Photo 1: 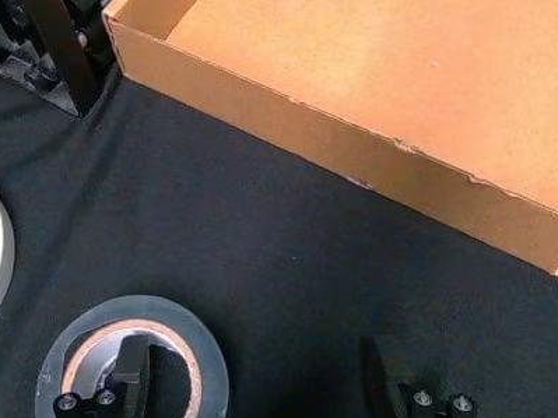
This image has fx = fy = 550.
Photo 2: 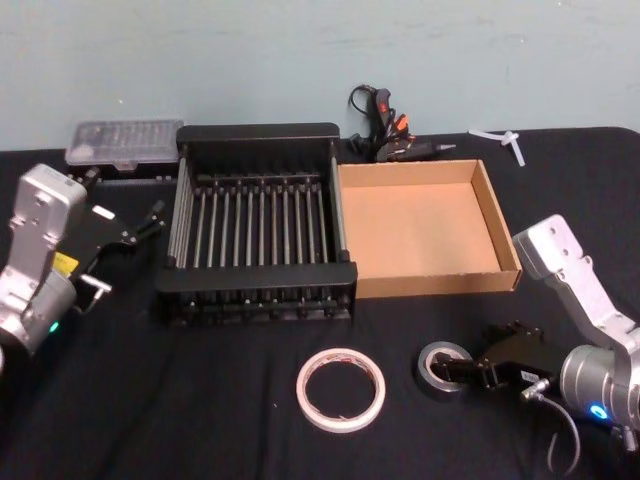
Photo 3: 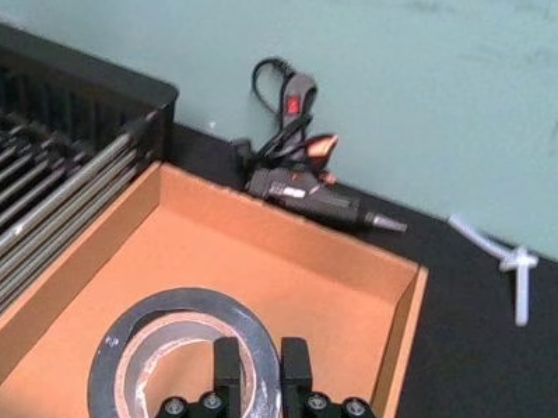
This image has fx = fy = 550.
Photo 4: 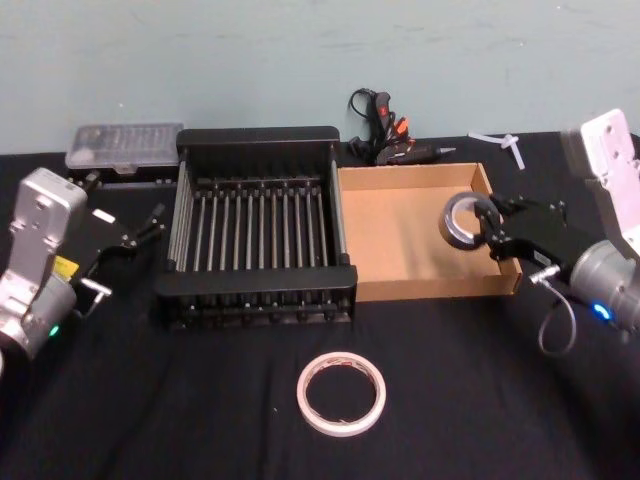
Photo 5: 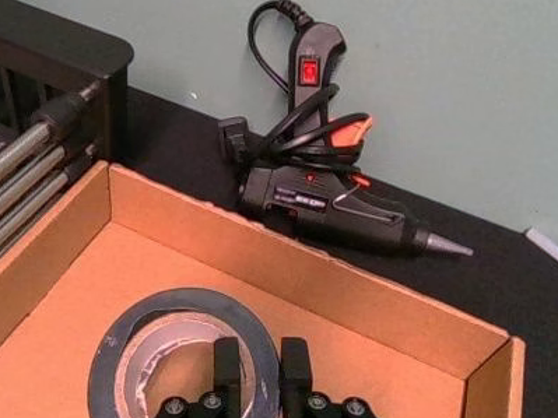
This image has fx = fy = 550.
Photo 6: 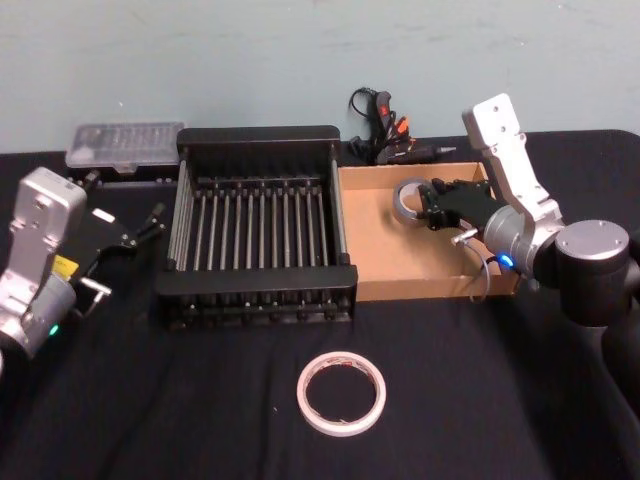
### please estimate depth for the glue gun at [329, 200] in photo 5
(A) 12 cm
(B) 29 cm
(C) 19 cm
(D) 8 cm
(B) 29 cm

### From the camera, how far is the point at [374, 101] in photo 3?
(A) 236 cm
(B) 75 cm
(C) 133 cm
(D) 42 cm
(D) 42 cm

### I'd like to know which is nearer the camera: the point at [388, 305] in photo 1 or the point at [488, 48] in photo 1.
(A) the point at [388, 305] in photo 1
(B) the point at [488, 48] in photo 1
(A) the point at [388, 305] in photo 1

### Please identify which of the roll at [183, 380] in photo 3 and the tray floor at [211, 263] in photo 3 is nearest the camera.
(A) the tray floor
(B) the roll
(B) the roll

